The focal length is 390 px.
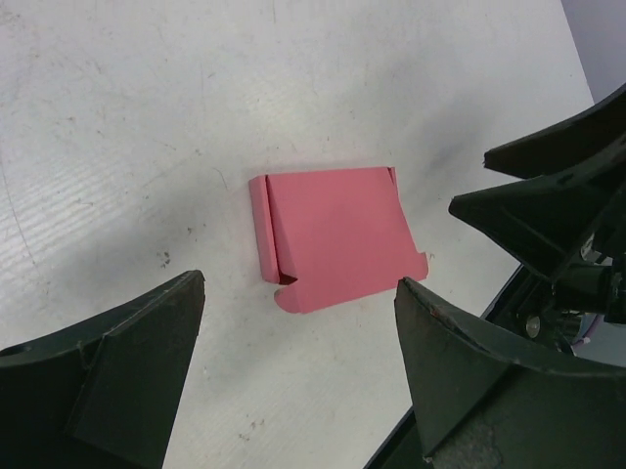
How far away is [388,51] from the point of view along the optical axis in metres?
0.373

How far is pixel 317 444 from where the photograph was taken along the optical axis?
33.1 cm

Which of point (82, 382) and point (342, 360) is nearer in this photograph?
point (82, 382)

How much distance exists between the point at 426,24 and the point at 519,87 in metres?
0.168

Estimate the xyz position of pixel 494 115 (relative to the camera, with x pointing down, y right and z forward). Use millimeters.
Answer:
(-147, 219, 456)

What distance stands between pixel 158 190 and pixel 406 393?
0.983ft

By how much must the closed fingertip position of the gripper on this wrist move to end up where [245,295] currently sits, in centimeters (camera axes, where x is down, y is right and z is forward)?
(2.7, -4.5, 14.9)

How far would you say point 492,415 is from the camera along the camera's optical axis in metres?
0.068

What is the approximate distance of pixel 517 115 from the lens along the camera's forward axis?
0.479 metres

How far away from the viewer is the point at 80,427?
72mm

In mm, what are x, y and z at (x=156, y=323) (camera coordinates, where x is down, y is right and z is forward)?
(23, -42, 105)

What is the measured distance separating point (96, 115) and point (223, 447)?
0.253 meters

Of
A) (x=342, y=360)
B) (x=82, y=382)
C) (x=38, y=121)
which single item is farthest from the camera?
(x=342, y=360)

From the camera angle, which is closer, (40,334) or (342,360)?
(40,334)

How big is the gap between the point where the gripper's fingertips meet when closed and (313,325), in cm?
18.9

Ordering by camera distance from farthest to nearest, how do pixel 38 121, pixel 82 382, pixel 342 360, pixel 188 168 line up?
pixel 342 360, pixel 188 168, pixel 38 121, pixel 82 382

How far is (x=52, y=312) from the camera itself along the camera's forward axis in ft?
0.771

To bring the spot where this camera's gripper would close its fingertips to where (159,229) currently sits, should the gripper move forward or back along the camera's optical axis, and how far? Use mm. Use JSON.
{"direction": "forward", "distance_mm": 118}

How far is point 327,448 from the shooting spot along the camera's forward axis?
336mm

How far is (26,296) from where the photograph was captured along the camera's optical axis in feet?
0.750

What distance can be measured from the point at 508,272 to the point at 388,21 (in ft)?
1.040

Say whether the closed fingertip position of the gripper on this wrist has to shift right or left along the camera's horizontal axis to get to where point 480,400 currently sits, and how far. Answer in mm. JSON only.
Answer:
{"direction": "right", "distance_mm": 38}

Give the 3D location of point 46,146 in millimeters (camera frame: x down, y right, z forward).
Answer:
(-57, -163, 234)

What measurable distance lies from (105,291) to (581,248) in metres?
0.302

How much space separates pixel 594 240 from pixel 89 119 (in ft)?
1.054

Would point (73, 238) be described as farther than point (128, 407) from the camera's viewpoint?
Yes

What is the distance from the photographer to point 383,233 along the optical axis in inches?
12.60
